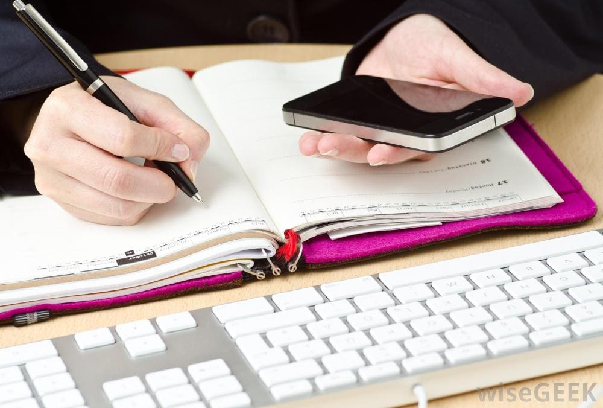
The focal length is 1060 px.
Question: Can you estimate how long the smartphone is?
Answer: 12.1 cm

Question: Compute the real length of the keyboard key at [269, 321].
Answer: 4.0 cm

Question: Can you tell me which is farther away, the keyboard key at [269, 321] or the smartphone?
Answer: the smartphone

